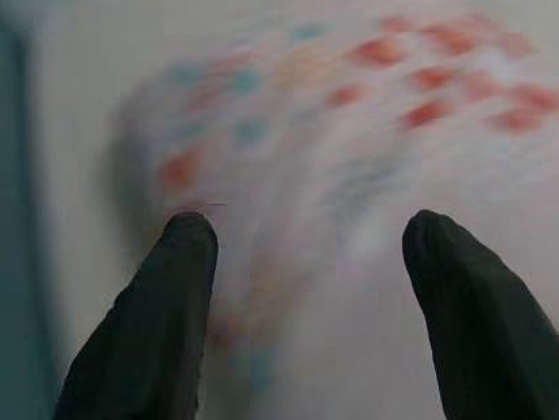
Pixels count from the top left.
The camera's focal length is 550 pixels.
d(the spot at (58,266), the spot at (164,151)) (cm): 17.0
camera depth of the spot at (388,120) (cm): 35.5
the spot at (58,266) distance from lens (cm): 50.5
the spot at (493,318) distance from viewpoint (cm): 7.6
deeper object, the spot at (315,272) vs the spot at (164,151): spot at (164,151)
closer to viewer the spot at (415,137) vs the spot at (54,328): spot at (415,137)
